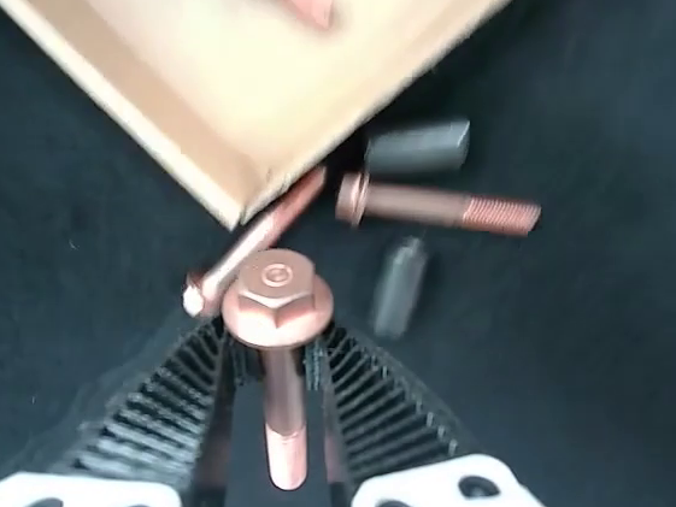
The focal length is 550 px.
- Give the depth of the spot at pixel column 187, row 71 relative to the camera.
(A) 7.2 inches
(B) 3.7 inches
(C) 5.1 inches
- A
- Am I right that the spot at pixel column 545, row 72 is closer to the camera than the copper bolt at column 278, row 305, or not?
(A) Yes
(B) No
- B
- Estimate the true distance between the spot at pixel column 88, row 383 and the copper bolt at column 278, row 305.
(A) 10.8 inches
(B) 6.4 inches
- B
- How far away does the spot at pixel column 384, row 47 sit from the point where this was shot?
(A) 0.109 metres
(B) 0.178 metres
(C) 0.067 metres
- B
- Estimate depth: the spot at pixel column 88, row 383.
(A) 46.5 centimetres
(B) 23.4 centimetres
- B
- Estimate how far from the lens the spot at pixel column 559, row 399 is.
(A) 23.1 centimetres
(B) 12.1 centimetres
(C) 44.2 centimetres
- A
